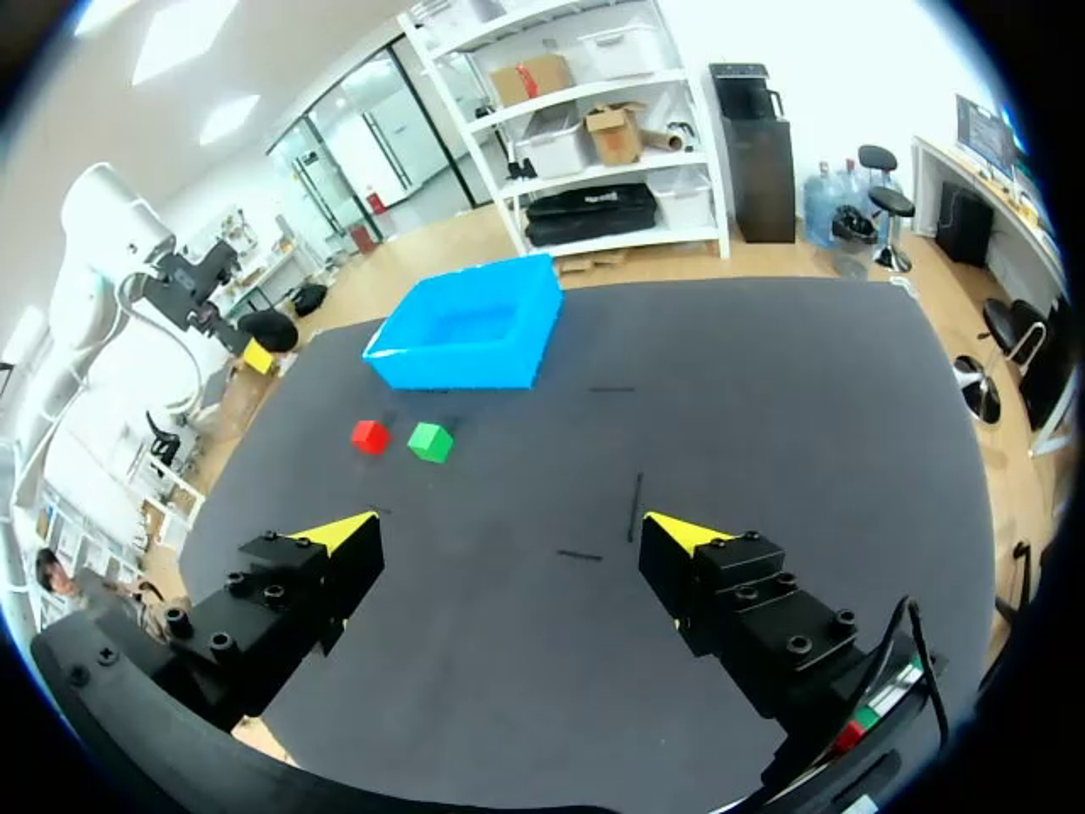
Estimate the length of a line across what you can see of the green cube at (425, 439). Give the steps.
Physical size ≈ 4.5 cm
Opposite edges: (412, 433), (450, 452)
Size in pixels = √((450 - 412)² + (452 - 433)²) = 42 px
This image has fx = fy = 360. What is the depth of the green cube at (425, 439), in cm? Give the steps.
Distance = focal length × physical size / size in pixels = 360 × 4.5 / 42 = 38.6 cm
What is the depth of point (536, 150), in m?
1.388
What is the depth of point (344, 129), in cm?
294.6
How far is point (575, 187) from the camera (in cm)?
188.7
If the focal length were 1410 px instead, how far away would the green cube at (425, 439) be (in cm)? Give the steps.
Distance = focal length × physical size / size in pixels = 1410 × 4.5 / 42 = 151.1 cm
